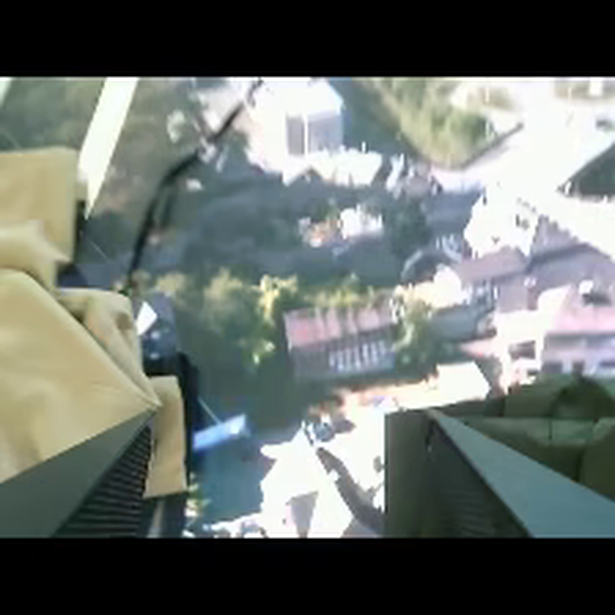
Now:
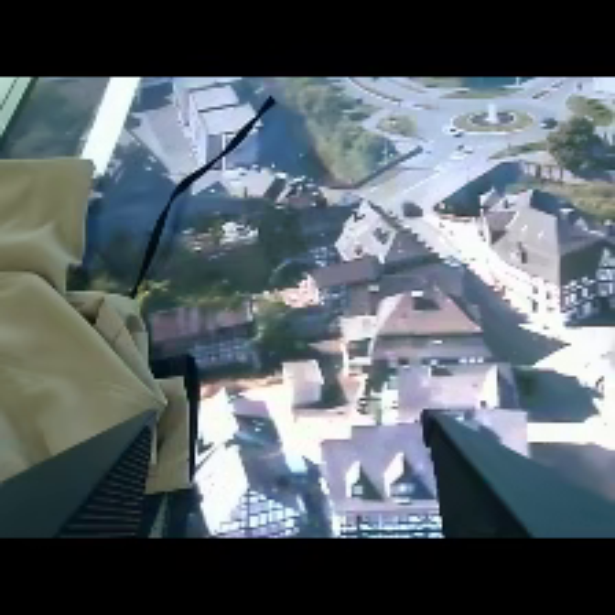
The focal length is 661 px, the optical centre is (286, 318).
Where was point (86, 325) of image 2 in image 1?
[74, 324]
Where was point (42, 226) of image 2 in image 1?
[27, 222]
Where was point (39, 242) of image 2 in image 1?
[25, 239]
